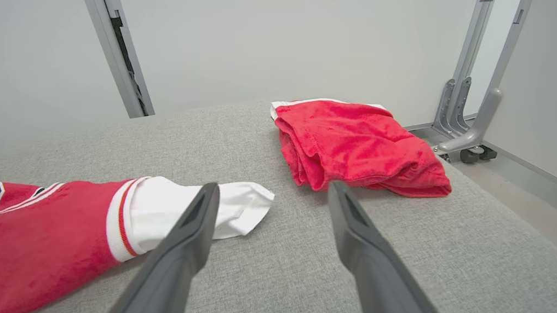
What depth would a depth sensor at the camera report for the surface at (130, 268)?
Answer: 19.3 cm
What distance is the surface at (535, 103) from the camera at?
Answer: 72.1 cm
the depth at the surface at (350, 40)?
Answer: 78.0 cm
